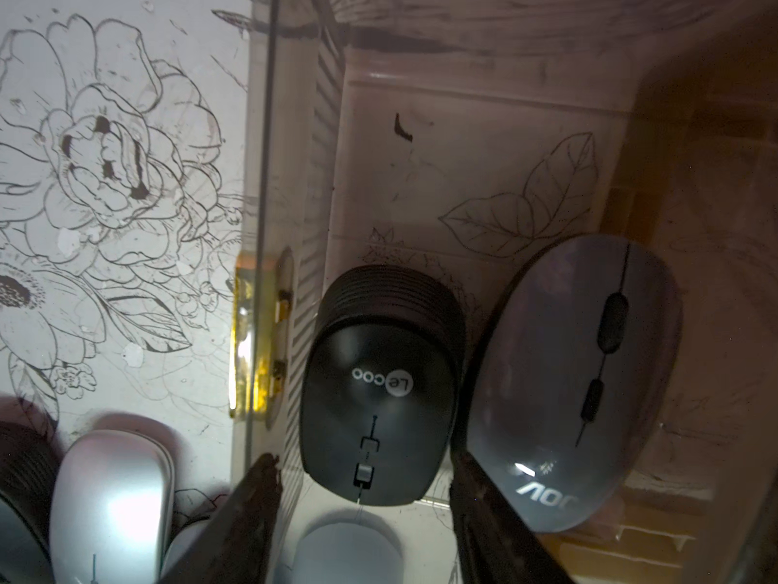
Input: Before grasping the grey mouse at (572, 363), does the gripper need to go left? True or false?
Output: false
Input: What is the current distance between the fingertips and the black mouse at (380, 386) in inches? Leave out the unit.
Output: 1.0
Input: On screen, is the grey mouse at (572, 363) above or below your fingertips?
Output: above
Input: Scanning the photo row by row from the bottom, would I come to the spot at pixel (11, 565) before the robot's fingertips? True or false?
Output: true
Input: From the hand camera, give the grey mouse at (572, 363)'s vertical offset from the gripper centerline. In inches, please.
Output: 0.8 up
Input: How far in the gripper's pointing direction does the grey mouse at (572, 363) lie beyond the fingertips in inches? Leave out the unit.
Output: 0.9
